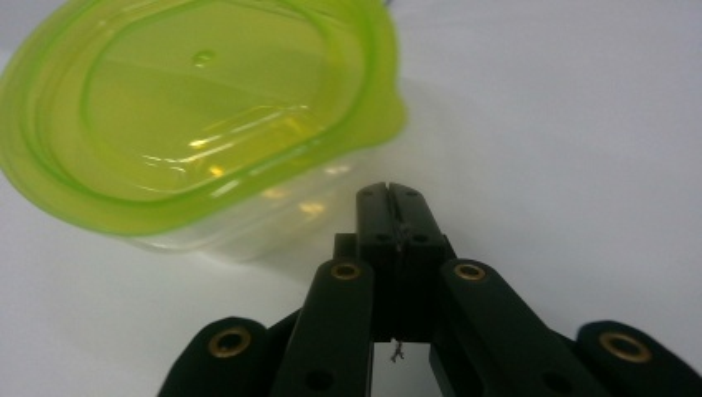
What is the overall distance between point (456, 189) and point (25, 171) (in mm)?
179

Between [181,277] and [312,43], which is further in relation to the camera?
[312,43]

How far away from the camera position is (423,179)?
145 millimetres

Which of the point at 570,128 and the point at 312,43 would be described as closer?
the point at 570,128

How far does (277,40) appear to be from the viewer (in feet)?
0.608

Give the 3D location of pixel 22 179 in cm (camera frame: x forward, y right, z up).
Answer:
(14.8, -13.6, 0.8)

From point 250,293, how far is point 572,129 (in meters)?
0.147

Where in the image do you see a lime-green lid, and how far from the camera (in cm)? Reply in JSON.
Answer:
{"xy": [199, 100], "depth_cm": 17.0}

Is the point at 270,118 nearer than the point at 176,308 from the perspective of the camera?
No

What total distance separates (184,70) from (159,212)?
0.088 metres

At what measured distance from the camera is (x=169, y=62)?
18.3 cm

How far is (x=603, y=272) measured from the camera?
12.3cm

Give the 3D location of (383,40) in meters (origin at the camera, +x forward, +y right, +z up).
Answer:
(0.179, 0.016, 0.079)

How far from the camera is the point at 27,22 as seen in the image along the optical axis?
0.712 ft

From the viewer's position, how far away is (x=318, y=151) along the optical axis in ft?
0.470

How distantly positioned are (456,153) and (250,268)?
0.094 metres

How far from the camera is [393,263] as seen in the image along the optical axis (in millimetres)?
79

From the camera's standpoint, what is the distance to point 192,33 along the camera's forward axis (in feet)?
0.627
